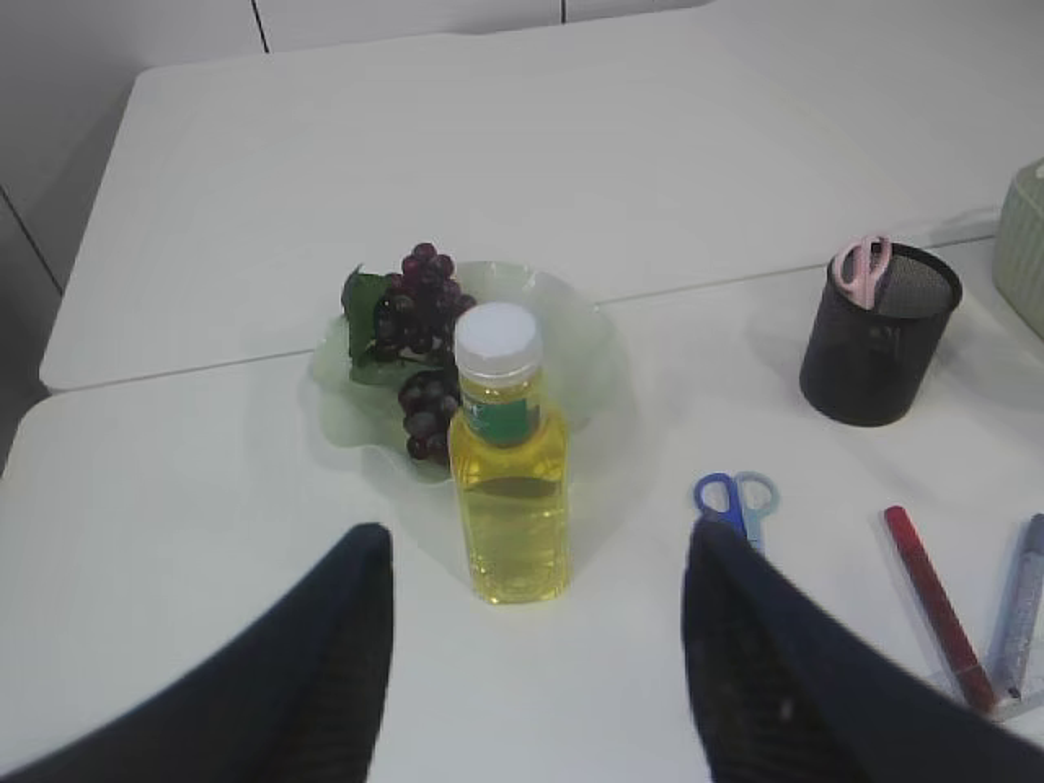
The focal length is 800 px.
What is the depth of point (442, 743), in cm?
43.2
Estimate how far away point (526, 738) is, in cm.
43.3
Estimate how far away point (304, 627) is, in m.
0.088
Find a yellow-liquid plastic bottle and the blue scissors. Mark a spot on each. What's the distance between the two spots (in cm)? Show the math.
Yellow-liquid plastic bottle: pixel (509, 439), depth ≈ 38.9 cm
Blue scissors: pixel (741, 514), depth ≈ 52.0 cm
Offset across the image ≈ 15.9 cm
Depth offset = 52.0 - 38.9 = 13.1 cm
Total distance = sqrt(offset across the image^2 + depth offset^2) = sqrt(15.9^2 + 13.1^2) = 20.6 cm
